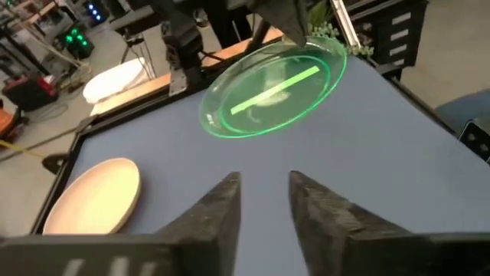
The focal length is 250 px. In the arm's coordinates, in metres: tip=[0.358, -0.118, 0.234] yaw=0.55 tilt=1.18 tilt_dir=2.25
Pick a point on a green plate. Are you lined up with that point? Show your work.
Green plate: at (272, 87)
Going straight down, the gripper lands: below the picture
Offset right in the picture ≈ 0.000 m
Offset up in the picture ≈ 0.174 m
Picture right, in the arm's axes = (cos(yaw), sin(yaw)) = (cos(0.55), sin(0.55)) = (0.853, 0.523)
Picture up, in the arm's axes = (-sin(yaw), cos(yaw)) = (-0.523, 0.853)
Move = offset right × picture right + offset up × picture up = 0.000 × (0.853, 0.523) + 0.174 × (-0.523, 0.853) = (-0.091, 0.148) m
Target = tip + move = (0.358, -0.118) + (-0.091, 0.148) = (0.267, 0.030) m
Length of the move = √((-0.091)² + 0.148²) = 0.174 m
Lined up (within 0.02 m)? 0.174 ≥ 0.02, so no
